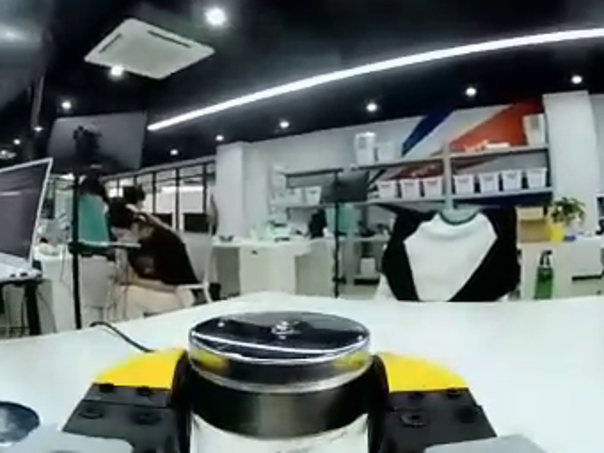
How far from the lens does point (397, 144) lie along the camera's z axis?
5461 millimetres

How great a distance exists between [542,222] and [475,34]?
228.1cm

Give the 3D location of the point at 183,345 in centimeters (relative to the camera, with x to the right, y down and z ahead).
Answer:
(-21.7, 22.7, 65.5)

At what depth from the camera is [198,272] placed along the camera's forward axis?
261.1cm

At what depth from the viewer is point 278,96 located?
205.07 inches

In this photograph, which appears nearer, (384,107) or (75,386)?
(75,386)

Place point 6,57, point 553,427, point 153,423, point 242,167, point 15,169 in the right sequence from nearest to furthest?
point 153,423 < point 553,427 < point 6,57 < point 15,169 < point 242,167

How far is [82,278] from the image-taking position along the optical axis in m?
1.967

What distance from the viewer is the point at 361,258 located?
5282mm

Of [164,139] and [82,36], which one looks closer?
[82,36]

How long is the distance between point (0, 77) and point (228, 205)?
200.07 inches

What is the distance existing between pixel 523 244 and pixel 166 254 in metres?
2.501

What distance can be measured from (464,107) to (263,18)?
10.730 feet

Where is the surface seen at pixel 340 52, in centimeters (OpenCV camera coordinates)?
(45.2, -195.2, 389.7)

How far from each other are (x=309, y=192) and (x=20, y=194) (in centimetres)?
512.0

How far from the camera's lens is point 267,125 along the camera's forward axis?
5695 mm

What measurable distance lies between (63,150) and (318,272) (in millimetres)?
3139

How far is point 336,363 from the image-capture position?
92 mm

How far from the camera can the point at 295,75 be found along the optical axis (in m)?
4.453

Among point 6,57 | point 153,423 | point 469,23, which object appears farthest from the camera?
point 469,23

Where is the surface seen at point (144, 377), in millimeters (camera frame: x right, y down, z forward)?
(-40, 40, 86)

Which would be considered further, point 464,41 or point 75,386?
point 464,41

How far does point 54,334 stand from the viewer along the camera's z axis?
614mm
